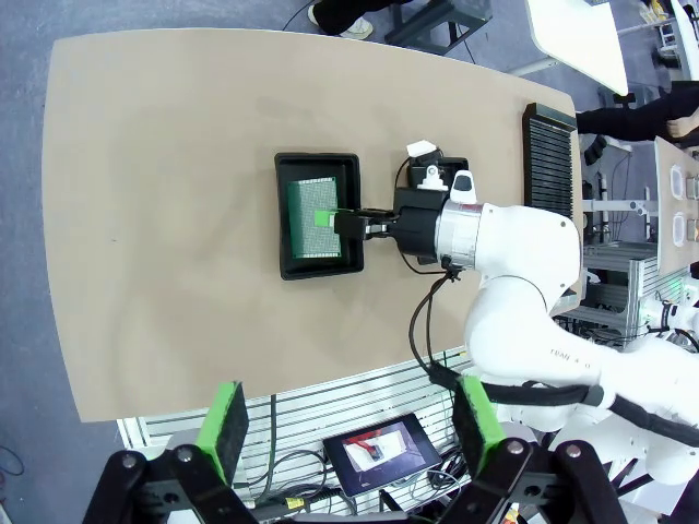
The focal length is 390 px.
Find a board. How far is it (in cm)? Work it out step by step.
Pixel: (314, 203)
Endpoints: (311, 180), (316, 257)
Apparent span = sqrt((316 - 311)^2 + (257 - 180)^2) = 77 px
Real span ≈ 12.4 cm
Depth = focal length * real span / apparent span = 390 * 12.4 / 77 = 62.8 cm
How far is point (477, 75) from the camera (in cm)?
74.5
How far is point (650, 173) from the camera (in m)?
2.934
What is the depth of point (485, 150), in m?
0.769
